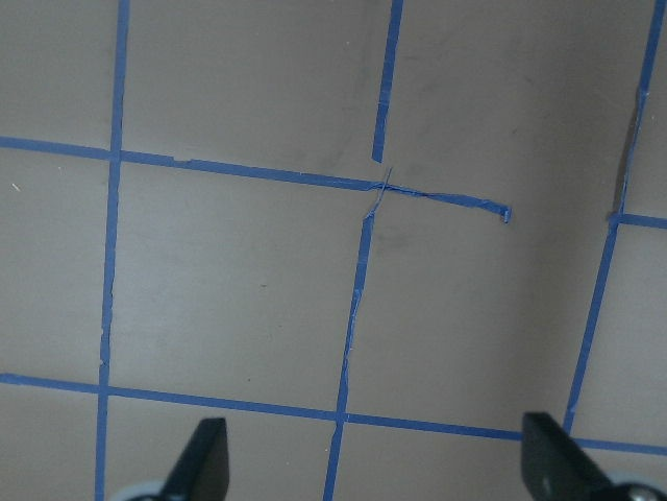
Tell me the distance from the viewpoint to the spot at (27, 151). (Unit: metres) It's about 0.453 metres away.
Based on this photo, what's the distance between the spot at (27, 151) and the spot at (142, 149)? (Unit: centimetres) It comes to 10.8 centimetres.
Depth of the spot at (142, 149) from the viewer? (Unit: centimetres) 45.3 centimetres from the camera.
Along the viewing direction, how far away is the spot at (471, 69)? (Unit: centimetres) It's 44.2 centimetres away.
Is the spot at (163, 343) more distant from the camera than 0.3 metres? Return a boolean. True
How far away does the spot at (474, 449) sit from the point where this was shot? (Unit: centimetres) Somewhere near 50.9 centimetres.
